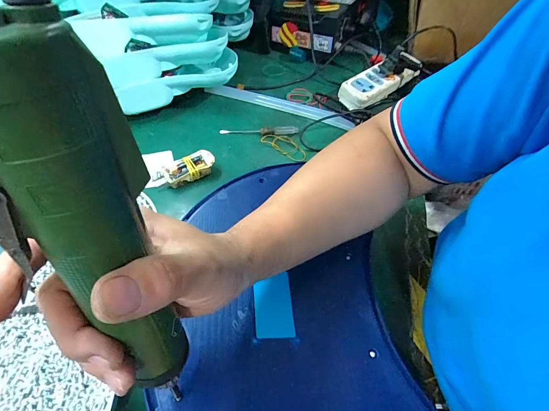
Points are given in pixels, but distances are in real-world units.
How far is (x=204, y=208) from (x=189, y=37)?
0.946ft

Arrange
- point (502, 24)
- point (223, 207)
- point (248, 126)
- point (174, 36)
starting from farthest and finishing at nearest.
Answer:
point (248, 126) → point (174, 36) → point (223, 207) → point (502, 24)

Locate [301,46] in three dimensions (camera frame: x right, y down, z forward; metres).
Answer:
(0.052, -0.317, 0.642)

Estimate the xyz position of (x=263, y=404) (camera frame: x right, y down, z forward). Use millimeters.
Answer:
(-9, 157, 251)

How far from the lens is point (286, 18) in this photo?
62.8 centimetres

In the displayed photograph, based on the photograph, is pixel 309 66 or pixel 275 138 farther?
pixel 309 66

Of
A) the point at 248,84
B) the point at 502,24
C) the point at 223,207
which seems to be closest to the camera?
the point at 502,24

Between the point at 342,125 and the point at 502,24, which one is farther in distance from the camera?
the point at 342,125

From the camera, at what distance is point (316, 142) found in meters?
0.521

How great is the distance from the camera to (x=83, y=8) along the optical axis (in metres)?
0.421

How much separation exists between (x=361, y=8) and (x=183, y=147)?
442 mm

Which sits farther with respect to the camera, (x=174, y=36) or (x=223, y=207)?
(x=174, y=36)

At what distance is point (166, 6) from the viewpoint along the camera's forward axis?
1.482 feet

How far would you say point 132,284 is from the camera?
117 millimetres

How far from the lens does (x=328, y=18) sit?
0.597 m

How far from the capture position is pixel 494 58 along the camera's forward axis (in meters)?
0.232

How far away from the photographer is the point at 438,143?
0.268 m

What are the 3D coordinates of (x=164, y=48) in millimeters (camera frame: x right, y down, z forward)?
(-166, -236, 464)

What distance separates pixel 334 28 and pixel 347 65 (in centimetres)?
7.0

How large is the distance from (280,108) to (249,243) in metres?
0.406

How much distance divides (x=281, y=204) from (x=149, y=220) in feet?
0.366

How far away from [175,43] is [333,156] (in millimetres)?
341

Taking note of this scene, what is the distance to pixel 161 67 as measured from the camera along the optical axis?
483mm
